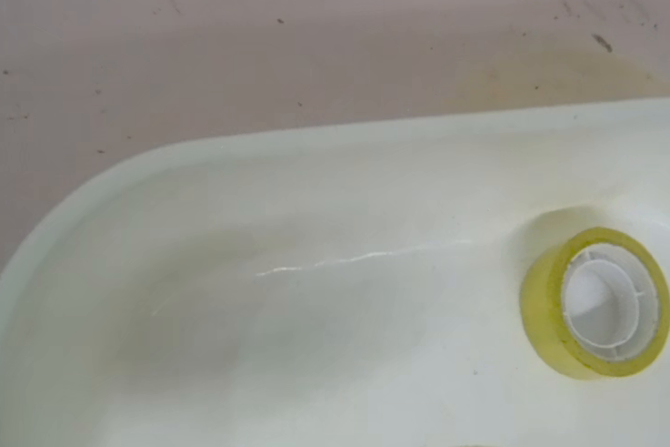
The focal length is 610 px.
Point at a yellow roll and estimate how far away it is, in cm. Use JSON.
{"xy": [622, 269], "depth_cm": 21.4}
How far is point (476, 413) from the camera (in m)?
0.197
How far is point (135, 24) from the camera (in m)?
0.190
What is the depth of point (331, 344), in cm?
18.9
